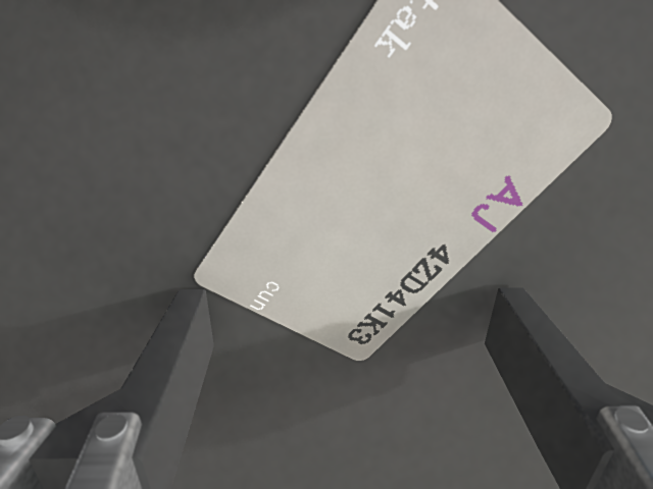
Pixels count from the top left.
- How far from the camera would you say the card @ (401, 170) is? (Unit: centimeters) Digits only.
= 9.2
- Which one is less deep in the scene, the surface at (451, 425) or the surface at (81, 252)?
= surface at (81, 252)
- does the surface at (492, 477) sit closer to the lens than the surface at (463, 52) does
Reply YES or NO.
= NO
- i need the depth for the surface at (404, 440)
(Unit: centimeters) Digits only.
= 14.5
- is the surface at (26, 304) further away than 6.2 centimeters from cam
Reply YES or NO.
= YES
- Roughly how far is the surface at (26, 304) from the card @ (401, 170) in the actual scene? (Unit: centimeters) Digits only.
= 9.8
- From the camera, how far is the surface at (548, 473)? (Unit: centimeters) Digits only.
= 16.0
